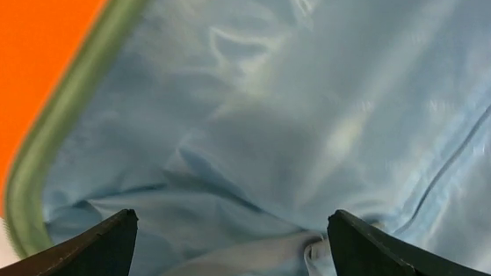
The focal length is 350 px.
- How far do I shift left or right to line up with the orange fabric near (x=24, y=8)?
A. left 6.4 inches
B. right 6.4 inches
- A. left 6.4 inches
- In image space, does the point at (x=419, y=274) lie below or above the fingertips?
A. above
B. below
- B. below
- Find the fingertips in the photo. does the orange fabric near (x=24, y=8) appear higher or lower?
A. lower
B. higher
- B. higher
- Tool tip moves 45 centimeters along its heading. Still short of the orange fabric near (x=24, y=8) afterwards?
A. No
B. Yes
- A. No
